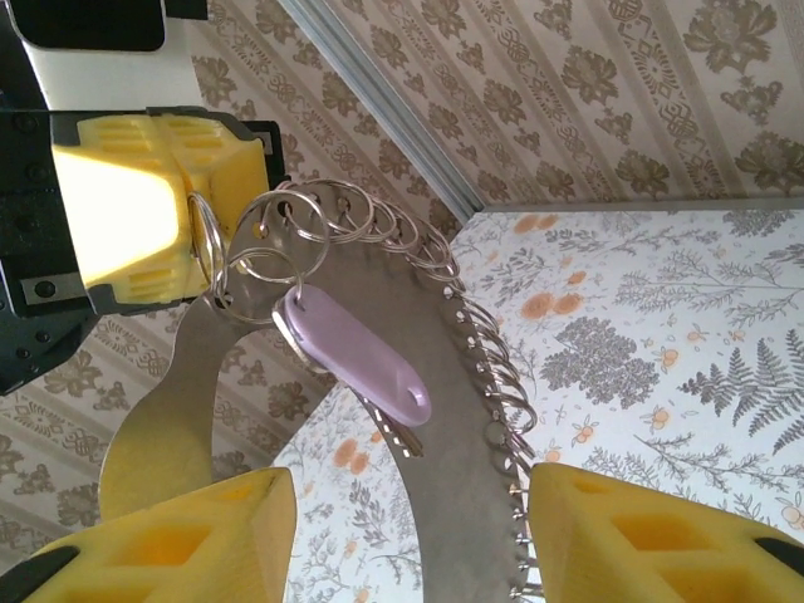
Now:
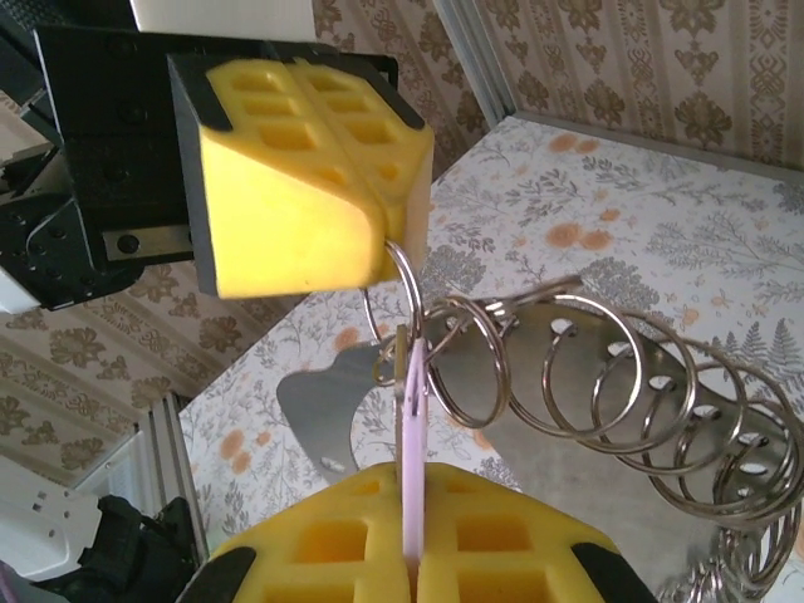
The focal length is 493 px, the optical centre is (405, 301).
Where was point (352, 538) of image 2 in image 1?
on the gripper
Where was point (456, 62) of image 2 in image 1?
[418, 176]
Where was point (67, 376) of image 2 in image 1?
hidden
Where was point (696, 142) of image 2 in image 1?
[646, 195]
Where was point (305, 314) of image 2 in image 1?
[307, 435]
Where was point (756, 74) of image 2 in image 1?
[669, 122]
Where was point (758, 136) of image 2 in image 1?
[696, 176]
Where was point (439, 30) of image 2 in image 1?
[395, 152]
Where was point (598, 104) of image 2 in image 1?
[550, 183]
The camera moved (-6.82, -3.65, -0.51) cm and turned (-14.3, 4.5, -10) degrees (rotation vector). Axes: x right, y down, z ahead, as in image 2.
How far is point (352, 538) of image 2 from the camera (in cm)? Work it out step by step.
Same point in image 1: it moves with the camera, so can't triangulate
Estimated depth ≈ 7.1 cm
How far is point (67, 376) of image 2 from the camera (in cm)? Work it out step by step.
Same point in image 1: hidden, so can't triangulate
Estimated depth ≈ 70.4 cm
